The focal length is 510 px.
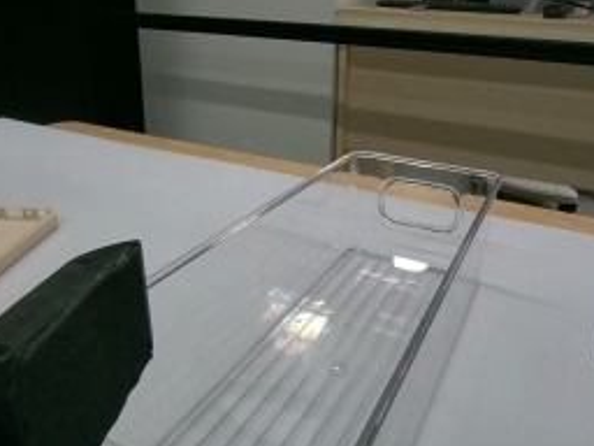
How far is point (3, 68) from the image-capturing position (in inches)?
58.65

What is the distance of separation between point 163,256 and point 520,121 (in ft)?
4.112

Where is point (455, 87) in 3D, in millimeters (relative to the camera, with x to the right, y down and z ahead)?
(449, -382, 1396)

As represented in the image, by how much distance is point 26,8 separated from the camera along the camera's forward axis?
1499 millimetres

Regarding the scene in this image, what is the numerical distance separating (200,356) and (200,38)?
1668 mm

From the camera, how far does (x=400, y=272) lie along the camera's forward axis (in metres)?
0.328

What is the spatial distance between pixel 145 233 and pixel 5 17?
1412 mm

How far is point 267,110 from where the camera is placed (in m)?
1.689

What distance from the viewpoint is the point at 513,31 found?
1255mm

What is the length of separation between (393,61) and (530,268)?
123.1 cm

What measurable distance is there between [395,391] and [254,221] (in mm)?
125

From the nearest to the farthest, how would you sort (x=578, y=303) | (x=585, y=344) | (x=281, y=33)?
(x=585, y=344) → (x=578, y=303) → (x=281, y=33)

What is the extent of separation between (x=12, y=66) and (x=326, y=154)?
95.7cm

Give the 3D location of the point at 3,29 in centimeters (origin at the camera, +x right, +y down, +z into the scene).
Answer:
(-82.2, -54.5, 146.7)

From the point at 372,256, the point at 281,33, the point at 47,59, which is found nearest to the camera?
the point at 372,256

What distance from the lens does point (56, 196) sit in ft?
1.486

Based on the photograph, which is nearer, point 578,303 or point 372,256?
point 578,303

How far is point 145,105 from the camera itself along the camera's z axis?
6.337 ft

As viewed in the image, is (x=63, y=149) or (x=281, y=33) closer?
(x=63, y=149)

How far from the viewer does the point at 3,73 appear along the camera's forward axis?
1.493 m

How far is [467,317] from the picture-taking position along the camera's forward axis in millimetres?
286

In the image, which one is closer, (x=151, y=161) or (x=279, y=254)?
(x=279, y=254)

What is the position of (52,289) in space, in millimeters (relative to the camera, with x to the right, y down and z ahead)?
(-37, 10, 78)
